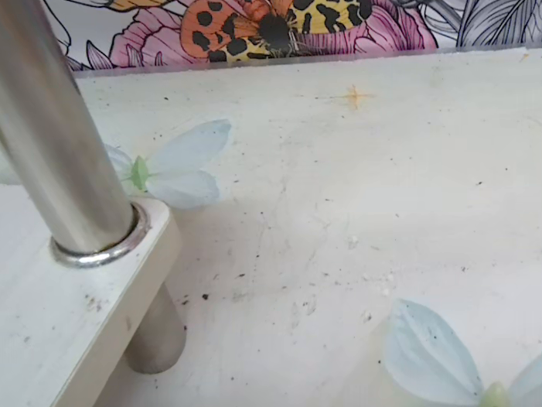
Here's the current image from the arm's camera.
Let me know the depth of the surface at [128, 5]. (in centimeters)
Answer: 45 centimeters.
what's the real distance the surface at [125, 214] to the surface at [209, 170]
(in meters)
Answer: 0.14 meters.
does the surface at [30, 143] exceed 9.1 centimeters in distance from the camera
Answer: Yes.
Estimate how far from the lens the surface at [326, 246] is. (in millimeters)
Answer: 277 millimeters.
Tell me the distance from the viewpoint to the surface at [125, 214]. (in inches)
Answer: 8 inches.
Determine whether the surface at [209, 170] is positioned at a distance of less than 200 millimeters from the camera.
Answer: No.
